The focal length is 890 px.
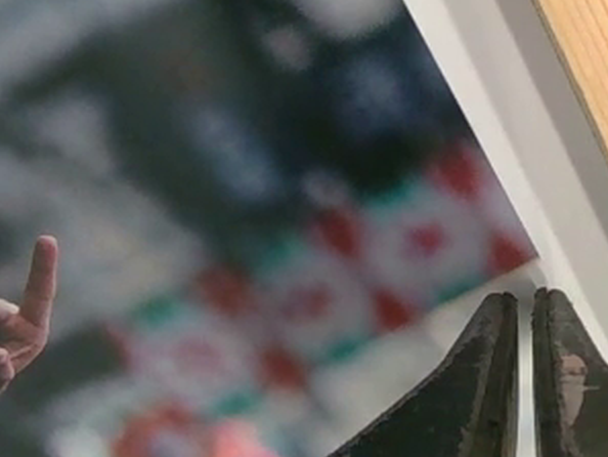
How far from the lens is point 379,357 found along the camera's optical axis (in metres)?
0.148

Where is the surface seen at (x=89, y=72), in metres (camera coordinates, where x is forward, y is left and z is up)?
(0.133, 0.028, 0.022)

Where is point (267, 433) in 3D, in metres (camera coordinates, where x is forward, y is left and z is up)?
(0.156, 0.005, -0.034)

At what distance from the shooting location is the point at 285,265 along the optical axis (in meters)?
0.143

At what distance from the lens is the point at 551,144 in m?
0.129

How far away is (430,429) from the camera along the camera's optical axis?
0.088m

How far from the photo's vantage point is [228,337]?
0.149 m

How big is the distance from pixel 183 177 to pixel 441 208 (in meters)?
0.038

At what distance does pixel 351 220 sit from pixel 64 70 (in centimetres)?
4.5

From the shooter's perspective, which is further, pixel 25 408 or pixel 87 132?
pixel 25 408

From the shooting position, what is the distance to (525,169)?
132 millimetres

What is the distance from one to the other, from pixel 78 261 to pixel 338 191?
0.133ft

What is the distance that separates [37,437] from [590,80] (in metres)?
0.106

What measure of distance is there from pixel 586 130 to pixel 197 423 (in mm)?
80

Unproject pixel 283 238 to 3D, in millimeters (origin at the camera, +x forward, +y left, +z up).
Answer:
(141, 2, -2)

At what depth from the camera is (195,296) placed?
14.7cm

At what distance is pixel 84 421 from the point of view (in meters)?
0.158

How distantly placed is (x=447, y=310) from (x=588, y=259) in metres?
0.024

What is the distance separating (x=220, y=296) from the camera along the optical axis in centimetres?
14.6
